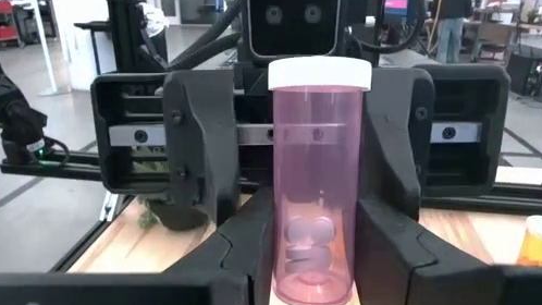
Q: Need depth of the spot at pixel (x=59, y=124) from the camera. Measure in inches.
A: 123 inches
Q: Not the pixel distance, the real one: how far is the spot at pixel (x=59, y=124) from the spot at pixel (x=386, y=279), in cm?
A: 362 centimeters
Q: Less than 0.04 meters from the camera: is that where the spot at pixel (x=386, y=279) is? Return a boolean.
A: False
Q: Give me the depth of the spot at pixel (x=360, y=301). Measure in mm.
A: 89 millimeters
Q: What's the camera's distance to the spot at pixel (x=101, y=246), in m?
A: 0.47 meters
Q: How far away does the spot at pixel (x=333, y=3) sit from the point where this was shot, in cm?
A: 16 centimeters
